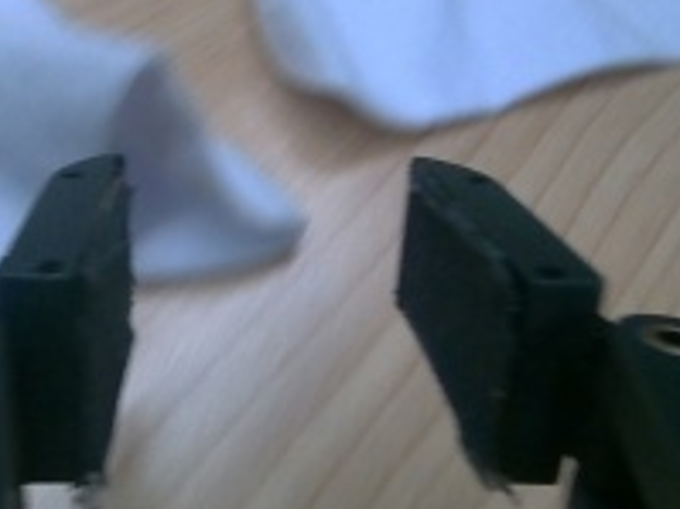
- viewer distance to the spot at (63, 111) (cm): 13
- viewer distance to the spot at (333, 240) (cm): 17
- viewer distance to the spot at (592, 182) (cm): 19
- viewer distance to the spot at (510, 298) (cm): 8
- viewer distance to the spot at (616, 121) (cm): 20
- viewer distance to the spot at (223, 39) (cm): 19
